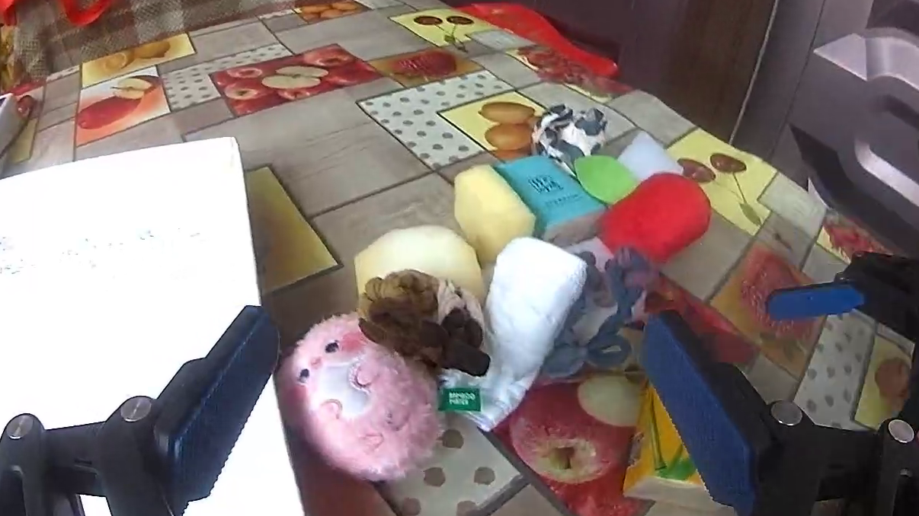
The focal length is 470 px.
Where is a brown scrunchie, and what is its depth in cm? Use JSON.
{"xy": [424, 313], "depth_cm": 17.0}
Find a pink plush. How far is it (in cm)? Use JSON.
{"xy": [363, 405], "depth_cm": 15.4}
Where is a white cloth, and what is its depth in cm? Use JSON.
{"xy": [533, 302], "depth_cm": 18.6}
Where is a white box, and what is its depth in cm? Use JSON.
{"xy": [107, 165], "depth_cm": 24.8}
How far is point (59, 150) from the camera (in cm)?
31.7
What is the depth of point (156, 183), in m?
0.27
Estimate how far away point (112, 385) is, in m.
0.17
